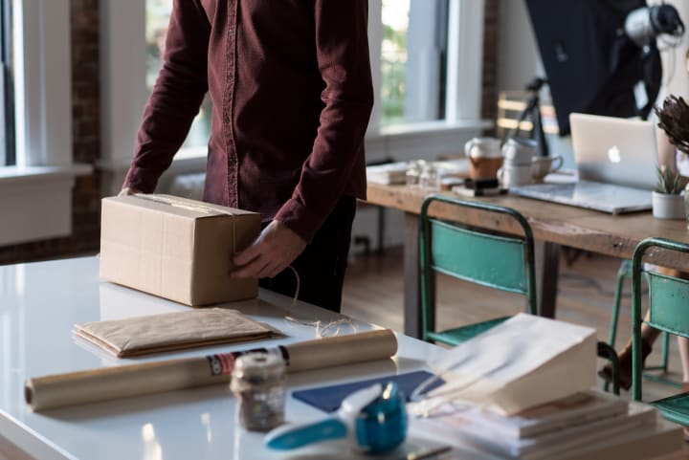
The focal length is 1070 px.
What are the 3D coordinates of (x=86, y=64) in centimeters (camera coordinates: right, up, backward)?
(-112, 72, -466)

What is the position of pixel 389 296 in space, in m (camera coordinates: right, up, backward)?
(0.21, -0.31, -5.02)

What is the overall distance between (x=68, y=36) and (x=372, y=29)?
168cm

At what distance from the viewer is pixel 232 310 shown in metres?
1.84

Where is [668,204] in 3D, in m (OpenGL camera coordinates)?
(0.89, 0.07, -2.94)

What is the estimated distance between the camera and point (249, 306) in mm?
1892

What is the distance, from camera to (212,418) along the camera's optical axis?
1372 millimetres

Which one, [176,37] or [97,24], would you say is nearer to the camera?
[176,37]

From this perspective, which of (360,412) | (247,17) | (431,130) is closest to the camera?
(360,412)

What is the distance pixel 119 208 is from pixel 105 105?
2846mm

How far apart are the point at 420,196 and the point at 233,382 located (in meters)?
1.98

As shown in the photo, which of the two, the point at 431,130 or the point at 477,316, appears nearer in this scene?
the point at 477,316

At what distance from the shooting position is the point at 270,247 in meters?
1.86

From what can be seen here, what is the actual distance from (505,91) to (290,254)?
16.1ft

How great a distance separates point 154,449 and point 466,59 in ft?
17.1

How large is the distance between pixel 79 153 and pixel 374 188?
5.97 feet

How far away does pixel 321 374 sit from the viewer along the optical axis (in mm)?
1560

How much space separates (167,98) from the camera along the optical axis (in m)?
2.33

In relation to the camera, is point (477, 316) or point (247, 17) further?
point (477, 316)

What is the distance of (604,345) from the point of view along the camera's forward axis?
273cm

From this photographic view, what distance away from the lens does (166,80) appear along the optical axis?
232 centimetres

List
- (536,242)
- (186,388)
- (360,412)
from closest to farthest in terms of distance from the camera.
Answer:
1. (360,412)
2. (186,388)
3. (536,242)

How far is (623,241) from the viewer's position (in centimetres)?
271
